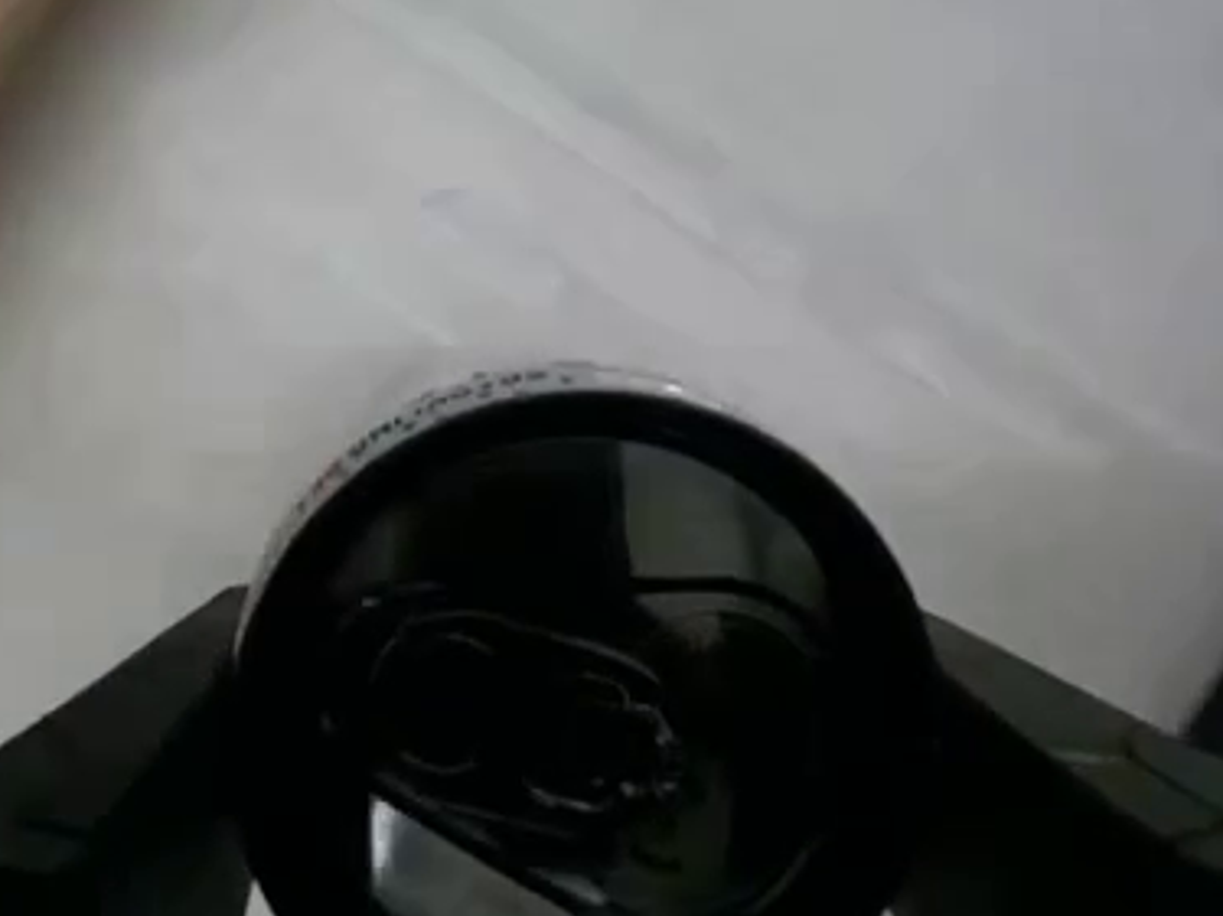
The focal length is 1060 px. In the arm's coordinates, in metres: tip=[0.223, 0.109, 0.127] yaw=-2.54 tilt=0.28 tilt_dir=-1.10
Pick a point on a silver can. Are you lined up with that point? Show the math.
Silver can: at (569, 689)
Going straight down, the gripper lands at: (569, 643)
Offset right in the picture ≈ -0.004 m
Offset up in the picture ≈ 0.004 m
Picture right, in the arm's axes = (cos(yaw), sin(yaw)) = (cos(-2.54), sin(-2.54)) = (-0.824, -0.566)
Picture up, in the arm's axes = (-sin(yaw), cos(yaw)) = (0.566, -0.824)
Move = offset right · picture right + offset up · picture up = -0.004 · (-0.824, -0.566) + 0.004 · (0.566, -0.824) = (0.006, -0.001) m
New position = tip + move = (0.223, 0.109) + (0.006, -0.001) = (0.229, 0.108) m
Length of the move = √(0.006² + (-0.001)²) = 0.006 m
Lined up (within 0.02 m)? 0.006 < 0.02, so yes
